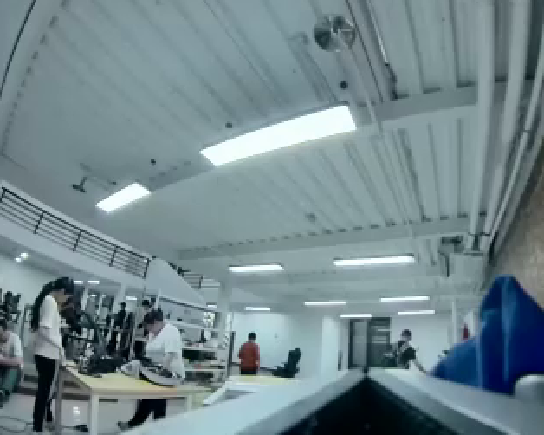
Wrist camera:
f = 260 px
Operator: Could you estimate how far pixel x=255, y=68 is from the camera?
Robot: ~158 cm
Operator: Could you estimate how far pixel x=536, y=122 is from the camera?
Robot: ~102 cm
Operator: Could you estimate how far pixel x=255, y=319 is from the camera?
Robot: ~535 cm
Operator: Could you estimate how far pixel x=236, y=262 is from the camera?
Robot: ~457 cm
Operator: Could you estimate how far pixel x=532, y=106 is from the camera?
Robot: ~87 cm
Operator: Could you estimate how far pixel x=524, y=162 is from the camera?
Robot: ~128 cm
